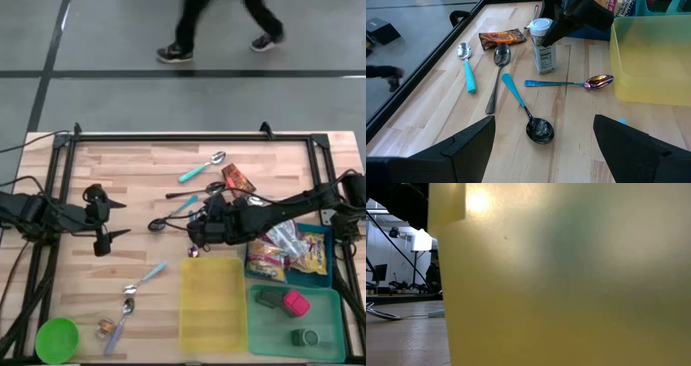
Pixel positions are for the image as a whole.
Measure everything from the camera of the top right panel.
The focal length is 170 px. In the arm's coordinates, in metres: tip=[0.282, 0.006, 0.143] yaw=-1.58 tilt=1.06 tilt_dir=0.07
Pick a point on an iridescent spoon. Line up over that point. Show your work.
Iridescent spoon: at (574, 83)
Spot straight below the gripper: (553, 180)
Error right in the image ≈ 0.058 m
Error up in the image ≈ 0.177 m
Image right, in the arm's axes = (cos(yaw), sin(yaw)) = (cos(-1.58), sin(-1.58)) = (-0.009, -1.000)
Image up, in the arm's axes = (-sin(yaw), cos(yaw)) = (1.000, -0.009)
Move = error right * image right + error up * image up = 0.058 * (-0.009, -1.000) + 0.177 * (1.000, -0.009) = (0.176, -0.060) m
Target = tip + move = (0.282, 0.006) + (0.176, -0.060) = (0.458, -0.054) m
Length of the move = sqrt(0.176^2 + (-0.060)^2) = 0.186 m
Lined up to begin with (within 0.02 m)? 0.186 >= 0.02, so no
